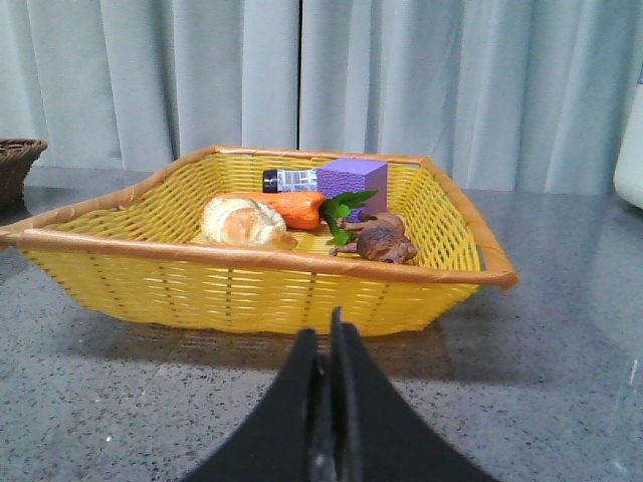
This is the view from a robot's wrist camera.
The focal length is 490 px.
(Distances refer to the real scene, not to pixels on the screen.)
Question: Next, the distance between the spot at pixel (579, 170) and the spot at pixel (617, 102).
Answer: That's roughly 10.4cm.

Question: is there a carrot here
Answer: Yes

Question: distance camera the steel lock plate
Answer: The camera can't see the steel lock plate from here.

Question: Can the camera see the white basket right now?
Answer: No

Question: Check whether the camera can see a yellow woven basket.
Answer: Yes

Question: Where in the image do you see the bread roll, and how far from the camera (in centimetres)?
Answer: (241, 222), 42.5cm

